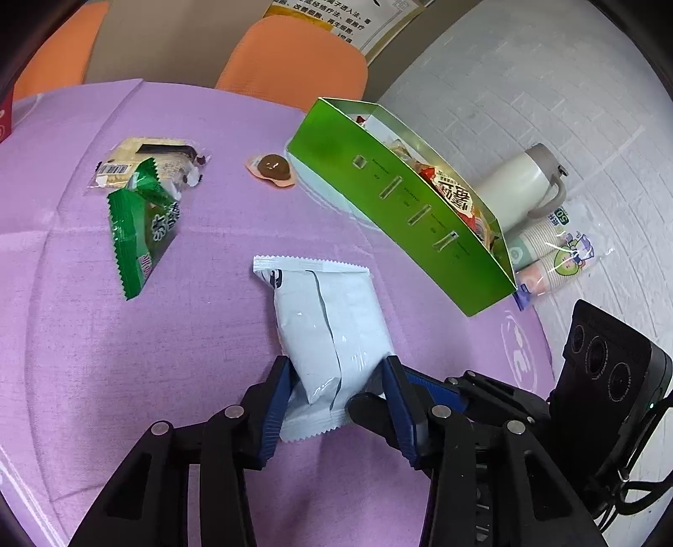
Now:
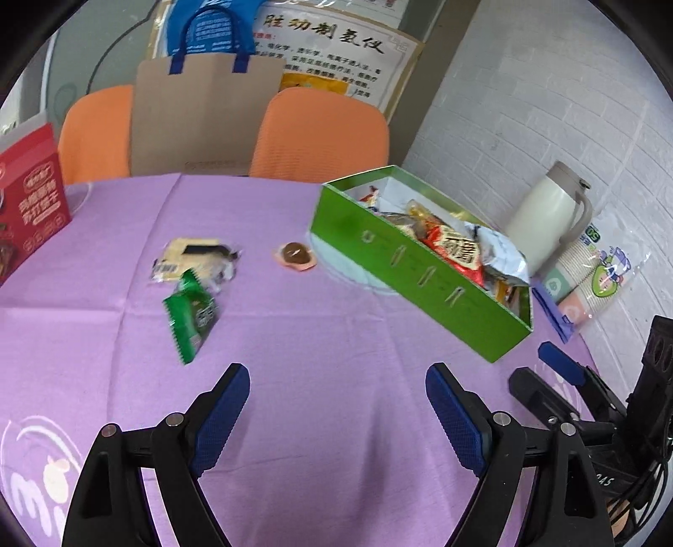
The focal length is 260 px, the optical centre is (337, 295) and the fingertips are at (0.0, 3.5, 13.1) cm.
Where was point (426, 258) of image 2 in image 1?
[424, 195]
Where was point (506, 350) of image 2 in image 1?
[485, 306]
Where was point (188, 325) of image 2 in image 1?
[138, 237]
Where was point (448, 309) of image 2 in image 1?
[435, 253]
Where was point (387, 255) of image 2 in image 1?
[377, 186]
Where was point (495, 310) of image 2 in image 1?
[485, 261]
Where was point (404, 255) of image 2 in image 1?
[398, 188]
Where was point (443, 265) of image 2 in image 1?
[442, 205]
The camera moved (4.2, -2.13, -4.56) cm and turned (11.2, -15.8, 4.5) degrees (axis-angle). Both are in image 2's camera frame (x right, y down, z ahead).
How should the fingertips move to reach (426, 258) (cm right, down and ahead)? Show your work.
Match in image 1: (424, 195)
Lens distortion: small
Corrected for the turn = (424, 195) rotated by (-11.2, 15.8, -4.5) degrees = (498, 231)
Shift in x = 498 - 426 = 72 px
Pixels from centre = 498 - 337 = 161 px
Depth = (focal length × move right - pixels from centre × move ahead) / shift = (260 × 4.2 - 161 × (-4.56)) / 72 = (1092 - (-734.16)) / 72 = 1826.16 / 72 = 25.4 cm
Right of the camera ≈ 9.0 cm
Down from the camera ≈ -3.8 cm
From the fingertips = (right, down, depth) - fingertips = (9.0, -3.8, 25.4) - (0.0, 3.5, 13.1) = (9.0, -7.3, 12.3) cm
Is that point where the fingertips would close? no
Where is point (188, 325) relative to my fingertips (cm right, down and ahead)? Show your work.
Match in image 1: (138, 237)
Lens distortion: too large to triangulate
Estimated depth ≈ 16.3 cm
Right of the camera ≈ -10.7 cm
Down from the camera ≈ 2.1 cm
From the fingertips = (right, down, depth) - fingertips = (-10.7, 2.1, 16.3) - (0.0, 3.5, 13.1) = (-10.7, -1.4, 3.2) cm
Is that point where the fingertips would close? no
